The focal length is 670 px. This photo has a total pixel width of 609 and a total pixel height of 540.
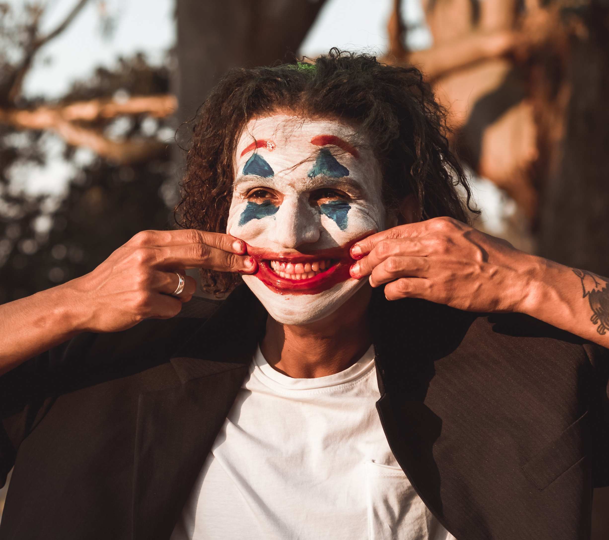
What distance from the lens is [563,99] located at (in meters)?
6.95

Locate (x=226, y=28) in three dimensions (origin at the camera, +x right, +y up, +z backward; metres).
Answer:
(-0.67, 2.07, -5.72)

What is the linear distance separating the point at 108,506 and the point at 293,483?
2.01 feet

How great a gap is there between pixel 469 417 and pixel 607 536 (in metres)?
4.17

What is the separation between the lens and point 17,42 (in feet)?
31.0

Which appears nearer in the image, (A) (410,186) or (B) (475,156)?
(A) (410,186)

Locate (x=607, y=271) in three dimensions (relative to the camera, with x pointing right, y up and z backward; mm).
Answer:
(2812, -13, -6203)

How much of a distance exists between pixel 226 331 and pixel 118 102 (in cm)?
731

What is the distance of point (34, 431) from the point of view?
236 cm

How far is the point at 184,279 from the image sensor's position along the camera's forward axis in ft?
7.43

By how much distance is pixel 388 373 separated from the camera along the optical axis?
2.40m

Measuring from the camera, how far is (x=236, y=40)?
5.73 metres

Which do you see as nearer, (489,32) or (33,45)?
(489,32)

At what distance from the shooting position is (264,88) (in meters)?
2.49

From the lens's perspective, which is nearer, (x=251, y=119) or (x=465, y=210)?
(x=251, y=119)

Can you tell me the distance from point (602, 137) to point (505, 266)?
4911 millimetres

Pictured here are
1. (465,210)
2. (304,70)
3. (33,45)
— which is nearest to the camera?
(304,70)

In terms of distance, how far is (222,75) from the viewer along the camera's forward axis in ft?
9.42

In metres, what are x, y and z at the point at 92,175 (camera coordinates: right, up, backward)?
(-3.42, 1.53, -10.77)

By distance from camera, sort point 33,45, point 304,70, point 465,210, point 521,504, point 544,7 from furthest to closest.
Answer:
1. point 33,45
2. point 544,7
3. point 465,210
4. point 304,70
5. point 521,504

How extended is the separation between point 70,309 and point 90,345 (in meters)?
0.24

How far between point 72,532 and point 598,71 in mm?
6196

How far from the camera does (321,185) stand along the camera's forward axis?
2.36 metres
